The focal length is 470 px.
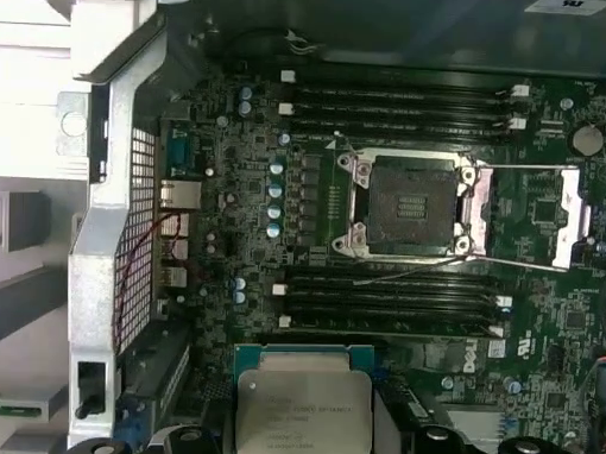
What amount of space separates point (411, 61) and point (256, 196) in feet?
0.435

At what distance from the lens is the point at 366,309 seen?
12.83 inches

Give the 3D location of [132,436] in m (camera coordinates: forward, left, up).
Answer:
(0.204, 0.075, -0.093)

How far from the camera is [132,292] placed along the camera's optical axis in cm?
24.0

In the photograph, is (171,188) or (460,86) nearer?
(171,188)

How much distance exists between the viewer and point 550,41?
0.253 m

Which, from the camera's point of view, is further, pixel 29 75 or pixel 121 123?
pixel 29 75

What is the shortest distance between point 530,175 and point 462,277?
84 mm

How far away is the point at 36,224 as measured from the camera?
0.308 meters

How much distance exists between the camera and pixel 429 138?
31.9 centimetres

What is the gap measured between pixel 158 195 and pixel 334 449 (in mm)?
188

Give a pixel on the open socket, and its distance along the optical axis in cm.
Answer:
(410, 205), 32.1 cm

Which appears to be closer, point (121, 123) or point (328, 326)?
point (121, 123)

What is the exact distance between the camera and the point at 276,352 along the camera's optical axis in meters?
0.150

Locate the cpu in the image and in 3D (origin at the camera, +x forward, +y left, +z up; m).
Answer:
[303, 412], at (0.147, 0.000, -0.058)

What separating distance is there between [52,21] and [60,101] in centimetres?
18.3

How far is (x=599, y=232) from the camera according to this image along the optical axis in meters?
0.335

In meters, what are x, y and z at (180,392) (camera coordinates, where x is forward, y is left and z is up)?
(0.278, 0.074, -0.099)

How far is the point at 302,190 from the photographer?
0.314 meters
